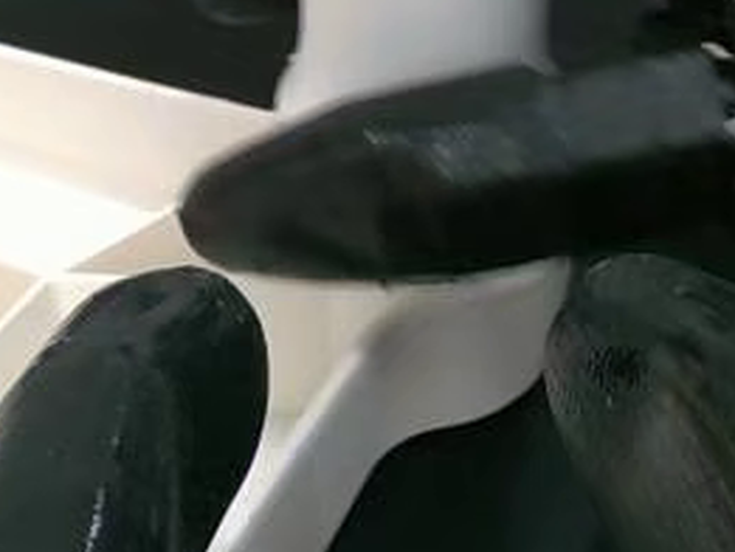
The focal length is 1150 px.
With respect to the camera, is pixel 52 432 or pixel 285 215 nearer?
pixel 52 432

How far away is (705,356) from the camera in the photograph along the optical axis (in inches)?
3.05

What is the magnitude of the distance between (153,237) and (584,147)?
0.086 m

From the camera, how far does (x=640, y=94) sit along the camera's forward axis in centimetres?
13.3

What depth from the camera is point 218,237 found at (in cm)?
15.4

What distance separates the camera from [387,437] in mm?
178

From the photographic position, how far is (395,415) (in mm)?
177

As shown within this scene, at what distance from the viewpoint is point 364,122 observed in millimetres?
133

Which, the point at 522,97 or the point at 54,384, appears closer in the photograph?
the point at 54,384

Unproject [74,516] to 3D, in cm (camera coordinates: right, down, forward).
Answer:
(-1.6, 1.3, 6.4)

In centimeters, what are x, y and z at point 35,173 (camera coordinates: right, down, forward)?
(-6.2, -1.9, 20.9)

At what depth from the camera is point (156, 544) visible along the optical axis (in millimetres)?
67

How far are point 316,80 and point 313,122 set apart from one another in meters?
0.029

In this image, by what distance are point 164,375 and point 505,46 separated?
0.094 m

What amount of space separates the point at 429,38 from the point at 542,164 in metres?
0.034

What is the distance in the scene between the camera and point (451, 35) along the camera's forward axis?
0.154 m

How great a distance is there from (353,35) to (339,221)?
0.033 meters

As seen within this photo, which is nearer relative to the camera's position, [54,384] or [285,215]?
[54,384]

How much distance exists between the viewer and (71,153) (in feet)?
0.666

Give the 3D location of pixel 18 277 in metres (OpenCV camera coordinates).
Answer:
(-0.060, 0.000, 0.192)
